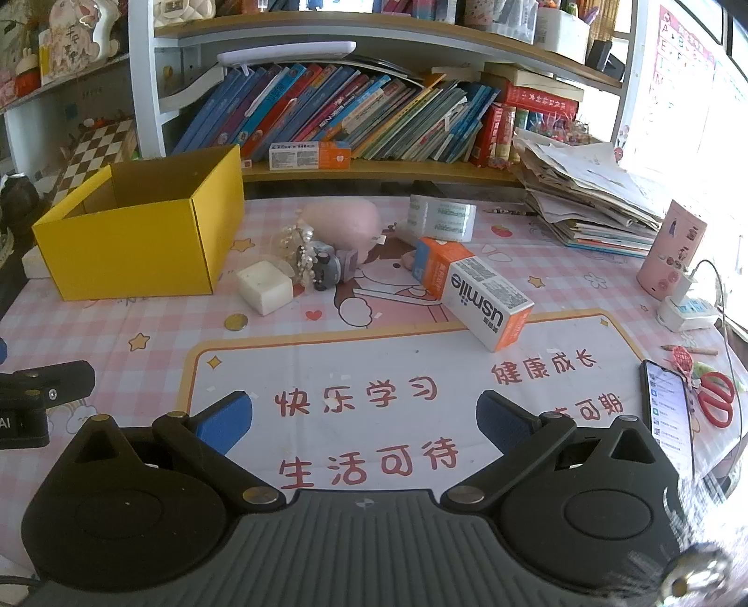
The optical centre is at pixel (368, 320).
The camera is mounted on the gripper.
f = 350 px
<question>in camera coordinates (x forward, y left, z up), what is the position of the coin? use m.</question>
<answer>(0.345, 0.127, -0.011)</answer>
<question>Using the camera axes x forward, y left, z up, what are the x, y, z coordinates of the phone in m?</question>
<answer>(0.283, -0.333, -0.087)</answer>
